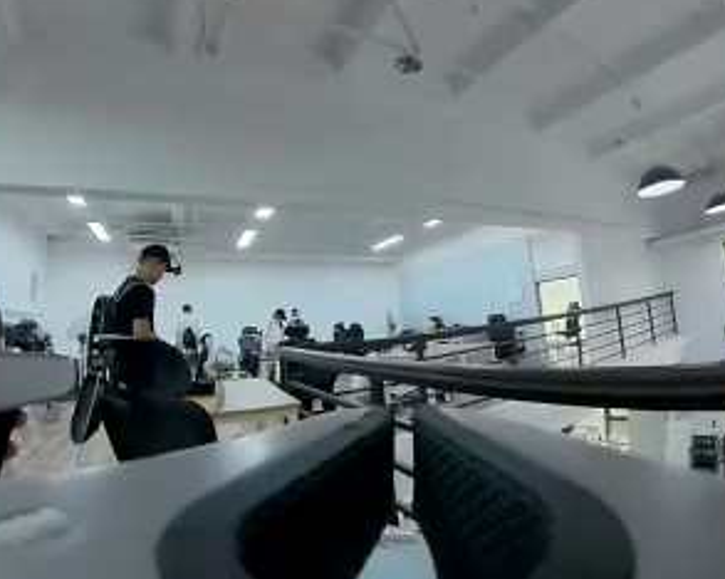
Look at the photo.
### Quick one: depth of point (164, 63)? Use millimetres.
2684 millimetres.

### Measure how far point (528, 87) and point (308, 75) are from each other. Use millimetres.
2716 millimetres.

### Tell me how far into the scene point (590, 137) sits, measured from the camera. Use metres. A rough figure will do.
4.82 metres.

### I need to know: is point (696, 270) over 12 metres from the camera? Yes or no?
No.

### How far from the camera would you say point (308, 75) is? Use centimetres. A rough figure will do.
327 centimetres.

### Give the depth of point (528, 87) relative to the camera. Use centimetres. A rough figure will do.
389 centimetres.

